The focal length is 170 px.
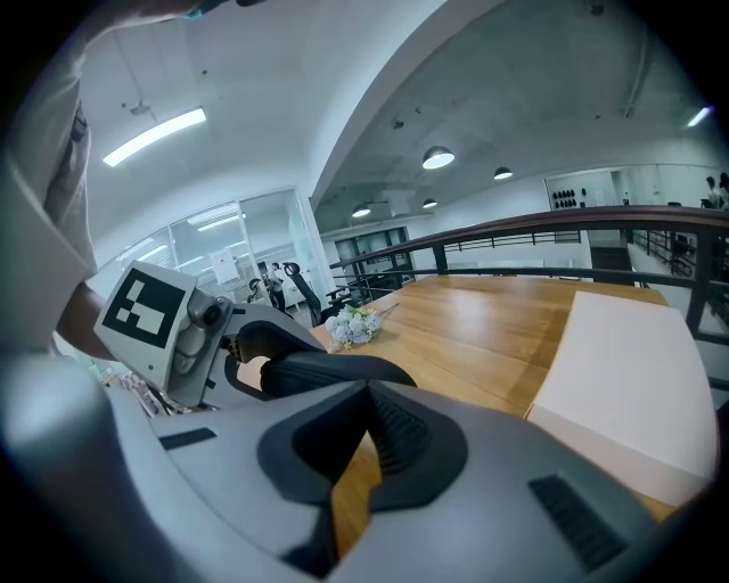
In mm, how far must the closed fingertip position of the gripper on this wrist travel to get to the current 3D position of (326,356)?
49

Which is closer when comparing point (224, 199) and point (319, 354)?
point (319, 354)

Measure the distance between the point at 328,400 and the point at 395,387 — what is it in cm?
3.9

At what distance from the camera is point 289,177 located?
86.59 inches

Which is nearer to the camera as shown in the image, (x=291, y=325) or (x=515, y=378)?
(x=291, y=325)

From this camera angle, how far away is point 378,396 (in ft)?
0.288

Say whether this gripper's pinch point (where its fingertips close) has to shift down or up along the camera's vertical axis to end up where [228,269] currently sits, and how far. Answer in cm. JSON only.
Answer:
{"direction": "up", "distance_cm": 40.3}

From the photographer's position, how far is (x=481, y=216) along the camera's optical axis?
4497mm

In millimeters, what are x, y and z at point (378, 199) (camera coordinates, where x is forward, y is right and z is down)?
(4816, 343, -2886)

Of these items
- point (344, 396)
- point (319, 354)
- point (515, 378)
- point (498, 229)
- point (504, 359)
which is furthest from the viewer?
point (498, 229)

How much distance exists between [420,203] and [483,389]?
6.331 m

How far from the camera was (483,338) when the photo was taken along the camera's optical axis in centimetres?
31.3

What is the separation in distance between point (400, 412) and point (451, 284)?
2.369 ft

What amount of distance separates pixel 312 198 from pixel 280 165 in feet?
2.361

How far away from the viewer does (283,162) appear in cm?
207.0

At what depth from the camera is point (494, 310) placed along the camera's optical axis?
39.4 cm

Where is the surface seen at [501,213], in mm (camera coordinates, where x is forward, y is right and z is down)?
(3932, 3867, -2347)

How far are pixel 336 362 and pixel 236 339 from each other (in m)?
0.101

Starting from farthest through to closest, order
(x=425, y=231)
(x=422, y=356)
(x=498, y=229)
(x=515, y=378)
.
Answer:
(x=425, y=231)
(x=498, y=229)
(x=422, y=356)
(x=515, y=378)

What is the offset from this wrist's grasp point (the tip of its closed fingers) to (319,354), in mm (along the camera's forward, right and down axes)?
(47, -38, 3)

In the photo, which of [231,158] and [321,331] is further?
[231,158]

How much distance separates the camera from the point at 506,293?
45.6cm

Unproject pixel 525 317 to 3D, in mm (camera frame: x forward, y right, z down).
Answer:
(317, 371, 52)

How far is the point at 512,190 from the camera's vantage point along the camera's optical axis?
3422mm

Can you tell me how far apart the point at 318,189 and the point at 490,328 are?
2691mm

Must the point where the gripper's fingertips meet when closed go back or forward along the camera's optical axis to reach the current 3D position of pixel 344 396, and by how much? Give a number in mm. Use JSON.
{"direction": "back", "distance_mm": 25}

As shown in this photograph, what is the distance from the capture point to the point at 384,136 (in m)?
2.539
